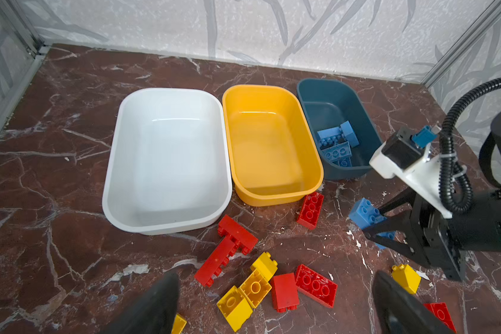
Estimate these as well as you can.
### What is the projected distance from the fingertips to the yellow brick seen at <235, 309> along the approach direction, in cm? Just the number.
9.8

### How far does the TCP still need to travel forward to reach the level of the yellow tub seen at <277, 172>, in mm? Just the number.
305

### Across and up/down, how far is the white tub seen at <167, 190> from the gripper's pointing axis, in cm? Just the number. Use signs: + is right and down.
(-18.0, 9.7)

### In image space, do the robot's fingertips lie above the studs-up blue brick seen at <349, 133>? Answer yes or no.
no

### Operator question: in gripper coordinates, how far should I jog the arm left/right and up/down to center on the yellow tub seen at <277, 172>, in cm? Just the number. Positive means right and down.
(0.9, 10.2)

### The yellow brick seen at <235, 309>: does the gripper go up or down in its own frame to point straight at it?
down

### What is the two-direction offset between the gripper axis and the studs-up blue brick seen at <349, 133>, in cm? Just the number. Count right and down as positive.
(16.8, 4.6)

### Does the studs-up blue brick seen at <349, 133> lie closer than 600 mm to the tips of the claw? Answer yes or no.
yes

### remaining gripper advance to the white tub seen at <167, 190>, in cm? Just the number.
23.3

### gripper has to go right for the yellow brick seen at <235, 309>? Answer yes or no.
no

